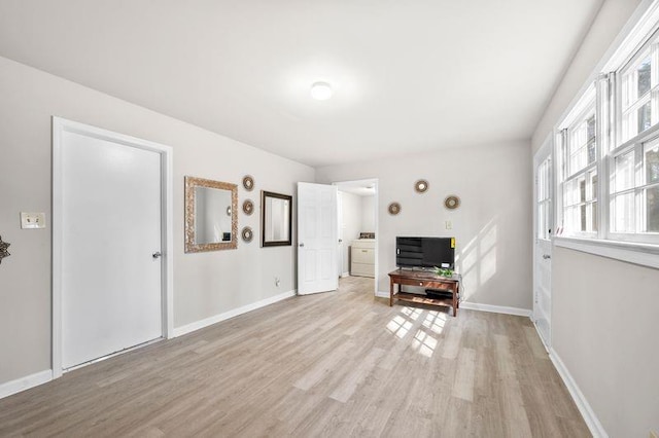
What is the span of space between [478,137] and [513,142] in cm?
60

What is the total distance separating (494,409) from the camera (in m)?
1.86

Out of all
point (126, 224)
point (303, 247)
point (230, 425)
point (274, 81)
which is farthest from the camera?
point (303, 247)

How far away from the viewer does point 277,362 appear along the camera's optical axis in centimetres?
250

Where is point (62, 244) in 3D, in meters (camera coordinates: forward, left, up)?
(2.28, 2.19, -0.21)

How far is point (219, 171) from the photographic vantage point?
3621mm

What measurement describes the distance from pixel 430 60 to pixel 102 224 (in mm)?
3126

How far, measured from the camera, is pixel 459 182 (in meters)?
4.22

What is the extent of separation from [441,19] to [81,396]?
3.49m

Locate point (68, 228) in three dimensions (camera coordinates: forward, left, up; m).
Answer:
(2.35, 2.21, -0.08)

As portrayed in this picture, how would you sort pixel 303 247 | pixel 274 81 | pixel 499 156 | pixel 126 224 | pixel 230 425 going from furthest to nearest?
pixel 303 247
pixel 499 156
pixel 126 224
pixel 274 81
pixel 230 425

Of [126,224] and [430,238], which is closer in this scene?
[126,224]

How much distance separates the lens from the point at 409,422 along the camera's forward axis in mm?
1749

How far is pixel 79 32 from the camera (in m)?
1.73

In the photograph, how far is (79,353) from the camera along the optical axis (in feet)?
7.93

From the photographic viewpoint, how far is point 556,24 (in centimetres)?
166

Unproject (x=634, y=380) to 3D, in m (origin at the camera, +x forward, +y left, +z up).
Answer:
(1.23, -1.35, -0.72)

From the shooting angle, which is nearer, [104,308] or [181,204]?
[104,308]

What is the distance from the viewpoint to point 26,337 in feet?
6.82

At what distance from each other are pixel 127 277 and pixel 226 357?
1268mm

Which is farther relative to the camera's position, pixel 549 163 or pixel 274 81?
pixel 549 163

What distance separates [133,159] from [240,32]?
6.11 ft

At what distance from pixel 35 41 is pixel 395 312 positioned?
4.36 meters
